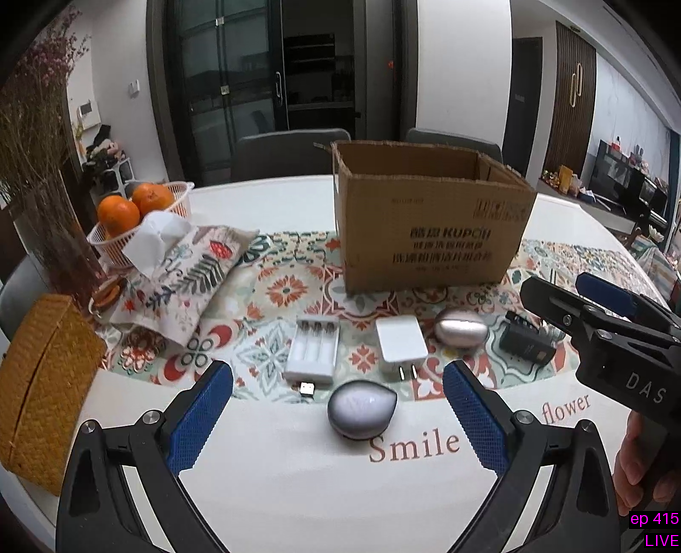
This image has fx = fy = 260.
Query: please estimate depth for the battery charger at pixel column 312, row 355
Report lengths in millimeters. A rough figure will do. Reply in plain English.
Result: Depth: 250 millimetres.
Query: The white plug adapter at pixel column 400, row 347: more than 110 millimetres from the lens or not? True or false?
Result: true
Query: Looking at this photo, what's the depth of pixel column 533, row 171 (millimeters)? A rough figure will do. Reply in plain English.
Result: Its depth is about 2055 millimetres.
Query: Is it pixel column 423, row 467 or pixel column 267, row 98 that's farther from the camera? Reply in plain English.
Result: Probably pixel column 267, row 98.
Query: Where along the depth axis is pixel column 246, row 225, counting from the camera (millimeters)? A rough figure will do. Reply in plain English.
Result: It's 461 millimetres away.
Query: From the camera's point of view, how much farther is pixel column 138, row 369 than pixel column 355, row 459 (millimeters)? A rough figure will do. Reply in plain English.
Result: Close to 55 millimetres.
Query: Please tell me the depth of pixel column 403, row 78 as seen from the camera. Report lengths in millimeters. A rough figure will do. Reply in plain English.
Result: Around 1043 millimetres.
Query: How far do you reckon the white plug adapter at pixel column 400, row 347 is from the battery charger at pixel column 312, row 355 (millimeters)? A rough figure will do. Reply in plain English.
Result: Approximately 86 millimetres.
